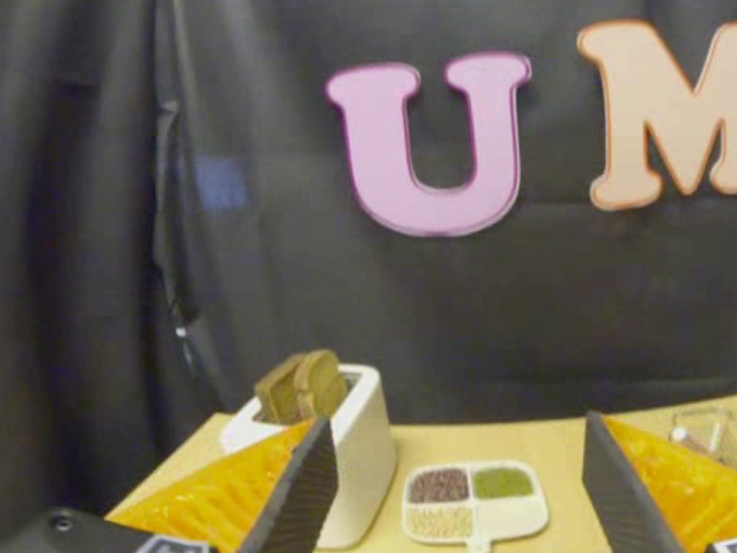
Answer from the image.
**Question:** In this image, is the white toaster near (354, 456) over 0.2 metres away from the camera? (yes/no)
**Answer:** yes

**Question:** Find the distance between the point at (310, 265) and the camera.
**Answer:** 0.804 metres

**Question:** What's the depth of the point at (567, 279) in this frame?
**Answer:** 0.739 metres

